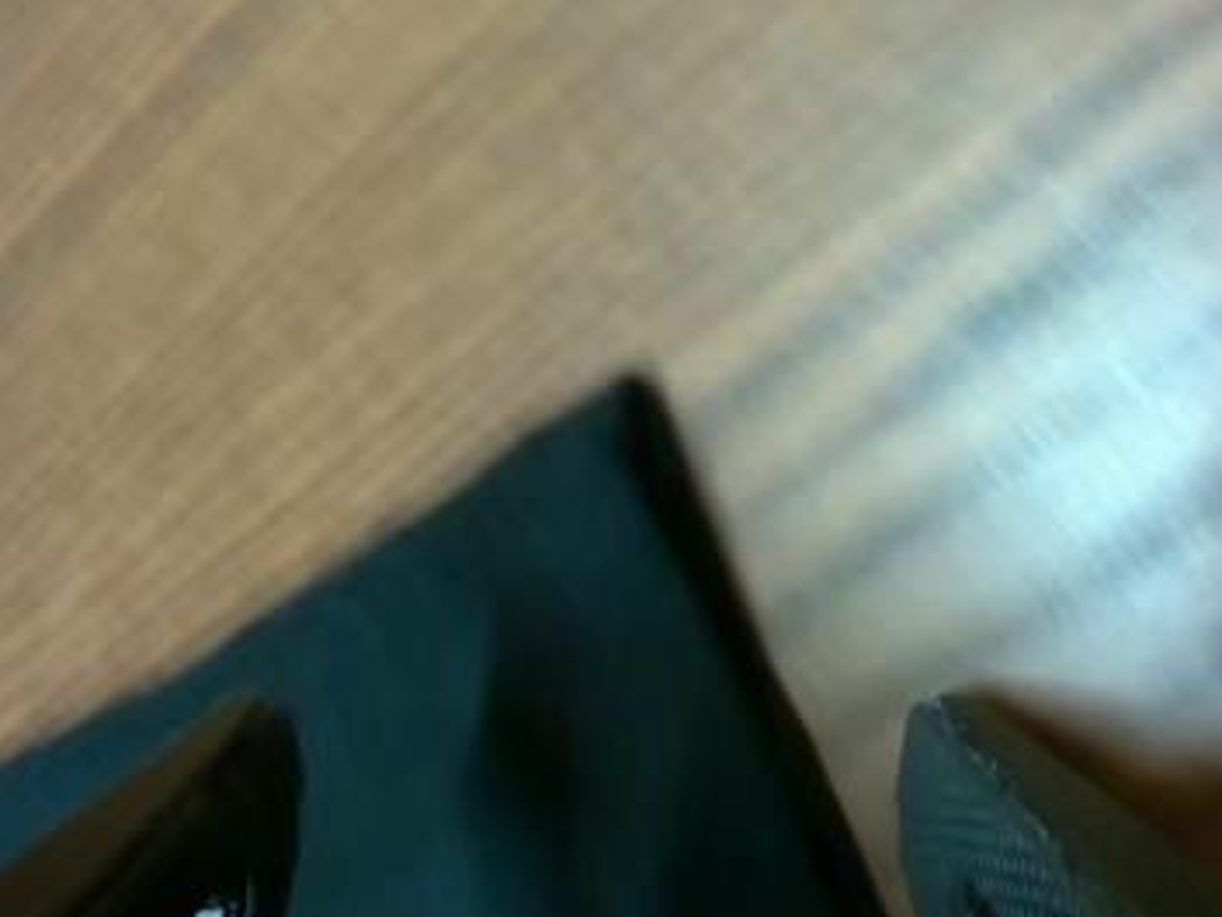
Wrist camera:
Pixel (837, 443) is 0.0 inches above the table.
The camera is 4.1 inches above the table.
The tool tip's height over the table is 0.8 inches.
